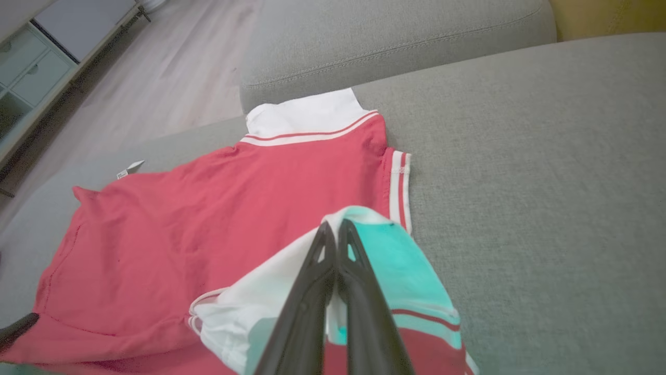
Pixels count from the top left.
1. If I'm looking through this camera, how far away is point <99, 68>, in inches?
79.3 in
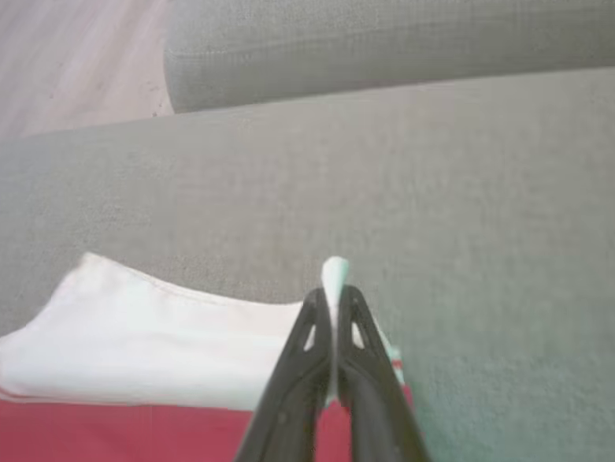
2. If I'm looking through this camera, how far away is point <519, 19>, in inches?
12.8 in
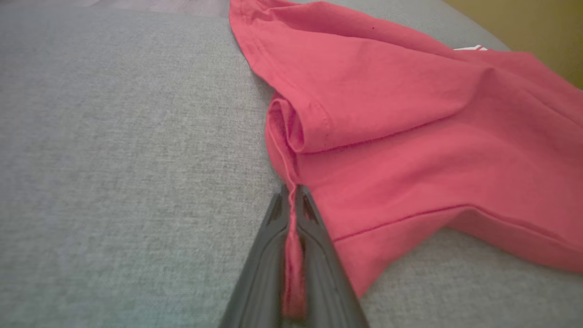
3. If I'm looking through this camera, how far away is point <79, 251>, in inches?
2.9 in
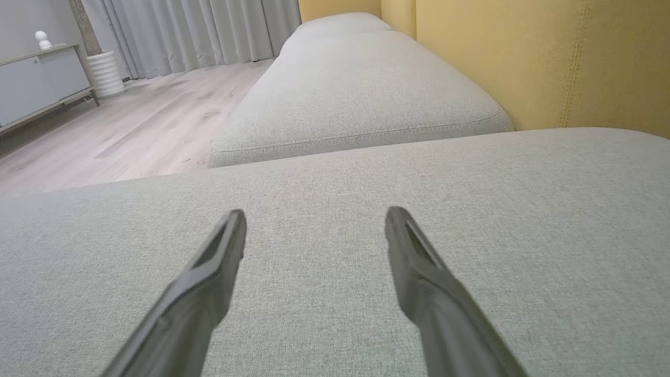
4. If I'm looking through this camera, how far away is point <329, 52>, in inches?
43.0 in
